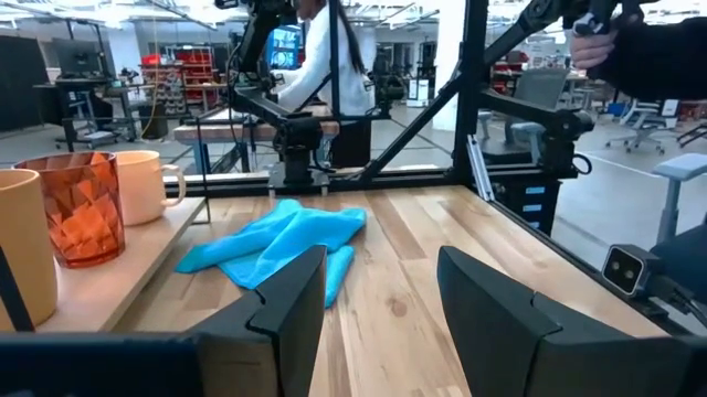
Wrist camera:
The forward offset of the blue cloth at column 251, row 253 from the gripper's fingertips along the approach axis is 355 mm.
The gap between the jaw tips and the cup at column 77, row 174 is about 391 mm.
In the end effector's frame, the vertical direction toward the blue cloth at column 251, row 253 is down.
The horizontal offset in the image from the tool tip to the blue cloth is 160 mm to the left.
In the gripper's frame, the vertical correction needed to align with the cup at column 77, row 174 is 42 mm down.
